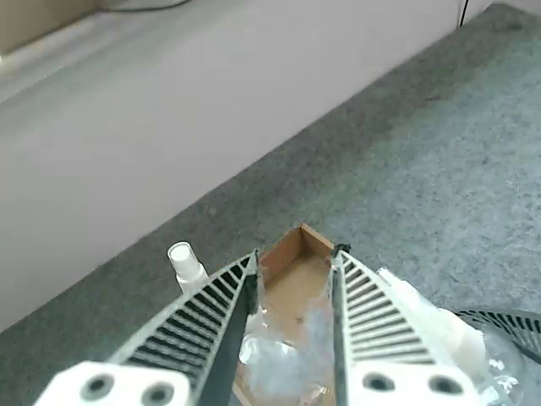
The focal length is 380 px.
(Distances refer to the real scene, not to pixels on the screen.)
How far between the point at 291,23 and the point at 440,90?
232mm

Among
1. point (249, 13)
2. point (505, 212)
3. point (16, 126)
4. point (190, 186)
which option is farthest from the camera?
point (190, 186)

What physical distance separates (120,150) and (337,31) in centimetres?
31.3

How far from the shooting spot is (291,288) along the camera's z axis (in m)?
0.402

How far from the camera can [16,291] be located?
1.496 ft

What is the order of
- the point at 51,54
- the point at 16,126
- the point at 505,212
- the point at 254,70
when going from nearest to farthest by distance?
the point at 51,54
the point at 16,126
the point at 505,212
the point at 254,70

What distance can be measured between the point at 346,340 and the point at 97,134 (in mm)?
388

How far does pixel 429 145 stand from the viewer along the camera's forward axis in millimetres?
472

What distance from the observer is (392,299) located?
102 millimetres

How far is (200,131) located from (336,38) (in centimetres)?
21.8

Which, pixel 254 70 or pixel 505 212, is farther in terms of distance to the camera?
pixel 254 70

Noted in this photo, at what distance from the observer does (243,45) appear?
0.439m

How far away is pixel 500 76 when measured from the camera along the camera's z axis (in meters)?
0.515

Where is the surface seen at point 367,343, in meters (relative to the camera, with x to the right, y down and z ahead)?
(0.022, 0.032, 0.088)

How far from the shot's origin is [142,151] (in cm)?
44.4

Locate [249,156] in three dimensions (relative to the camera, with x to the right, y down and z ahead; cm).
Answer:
(-2.9, -6.6, 53.5)

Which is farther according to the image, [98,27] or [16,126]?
[16,126]

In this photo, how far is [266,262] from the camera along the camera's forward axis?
1.294 ft

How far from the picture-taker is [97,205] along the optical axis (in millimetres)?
451

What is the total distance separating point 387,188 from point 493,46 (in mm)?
305

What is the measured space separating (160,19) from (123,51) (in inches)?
1.85

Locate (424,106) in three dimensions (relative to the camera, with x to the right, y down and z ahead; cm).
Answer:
(21.0, -13.2, 52.2)

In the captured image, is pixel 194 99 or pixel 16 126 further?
pixel 194 99
